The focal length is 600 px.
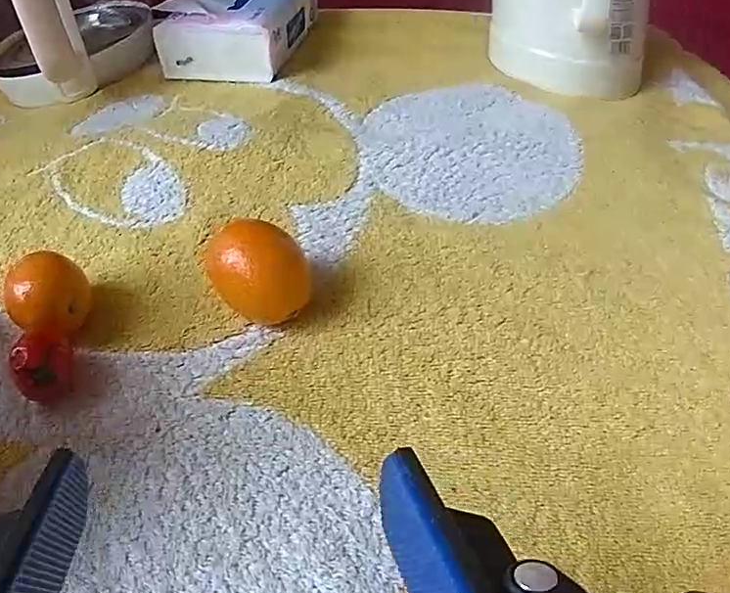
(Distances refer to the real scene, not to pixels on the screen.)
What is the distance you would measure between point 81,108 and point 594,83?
14.80 inches

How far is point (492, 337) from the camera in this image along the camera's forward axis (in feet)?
0.77

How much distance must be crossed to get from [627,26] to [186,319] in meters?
0.36

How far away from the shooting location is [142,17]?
43.3 cm

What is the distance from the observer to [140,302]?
0.25 metres

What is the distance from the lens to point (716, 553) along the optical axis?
6.44 inches

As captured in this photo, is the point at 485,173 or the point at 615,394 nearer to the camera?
the point at 615,394

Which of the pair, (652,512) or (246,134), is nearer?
(652,512)

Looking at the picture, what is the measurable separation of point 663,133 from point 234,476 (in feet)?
1.12

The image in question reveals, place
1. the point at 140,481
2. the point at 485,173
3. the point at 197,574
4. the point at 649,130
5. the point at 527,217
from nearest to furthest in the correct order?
the point at 197,574, the point at 140,481, the point at 527,217, the point at 485,173, the point at 649,130

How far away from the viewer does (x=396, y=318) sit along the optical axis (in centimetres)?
24.1

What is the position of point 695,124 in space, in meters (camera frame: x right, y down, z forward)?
(0.242, -0.119, 0.372)

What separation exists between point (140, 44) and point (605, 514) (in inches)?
18.10

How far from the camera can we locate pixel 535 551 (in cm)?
17.0

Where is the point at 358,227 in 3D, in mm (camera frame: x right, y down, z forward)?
(-3, -33, 285)

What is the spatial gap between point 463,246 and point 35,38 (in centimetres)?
30.8

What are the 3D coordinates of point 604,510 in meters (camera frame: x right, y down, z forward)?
(0.082, 0.068, 0.179)

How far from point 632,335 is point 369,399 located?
4.54 inches

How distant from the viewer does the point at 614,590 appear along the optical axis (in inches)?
6.22

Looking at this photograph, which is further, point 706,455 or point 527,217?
point 527,217

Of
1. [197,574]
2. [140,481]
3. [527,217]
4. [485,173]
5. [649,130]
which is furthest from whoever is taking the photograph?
[649,130]

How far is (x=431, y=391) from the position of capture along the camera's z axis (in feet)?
0.71

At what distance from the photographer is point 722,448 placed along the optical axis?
19.3cm
